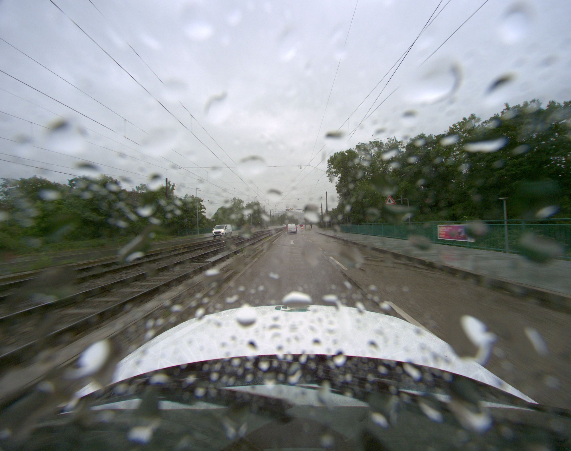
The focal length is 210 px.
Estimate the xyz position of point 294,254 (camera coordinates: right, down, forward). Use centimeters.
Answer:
(25, 153, 1114)

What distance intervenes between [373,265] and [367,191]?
840 inches

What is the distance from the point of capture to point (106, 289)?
5376mm

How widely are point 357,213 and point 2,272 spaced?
2895 centimetres

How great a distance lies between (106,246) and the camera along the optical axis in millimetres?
18872

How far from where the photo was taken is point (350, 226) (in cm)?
3114

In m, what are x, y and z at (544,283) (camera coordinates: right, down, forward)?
(5.44, 1.24, 4.56)

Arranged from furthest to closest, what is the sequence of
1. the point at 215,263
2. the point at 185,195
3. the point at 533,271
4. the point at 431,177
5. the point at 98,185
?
1. the point at 185,195
2. the point at 431,177
3. the point at 98,185
4. the point at 215,263
5. the point at 533,271

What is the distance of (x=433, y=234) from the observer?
1273cm

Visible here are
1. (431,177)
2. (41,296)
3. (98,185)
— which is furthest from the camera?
(431,177)

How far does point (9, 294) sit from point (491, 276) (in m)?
12.2

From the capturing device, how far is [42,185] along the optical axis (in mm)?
45212

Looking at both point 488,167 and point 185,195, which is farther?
point 185,195

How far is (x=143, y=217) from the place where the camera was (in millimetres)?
36824

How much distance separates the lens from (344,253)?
1141 centimetres

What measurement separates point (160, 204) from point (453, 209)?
47374mm

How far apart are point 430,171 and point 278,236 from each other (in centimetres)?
3067

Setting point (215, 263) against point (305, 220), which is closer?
point (215, 263)

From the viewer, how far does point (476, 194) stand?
26628 mm

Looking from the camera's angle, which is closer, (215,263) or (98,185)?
(215,263)

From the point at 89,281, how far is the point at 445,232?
1556 centimetres

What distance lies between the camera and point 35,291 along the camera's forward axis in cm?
533

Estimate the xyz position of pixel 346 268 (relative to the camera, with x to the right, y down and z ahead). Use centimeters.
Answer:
(194, 149, 724)
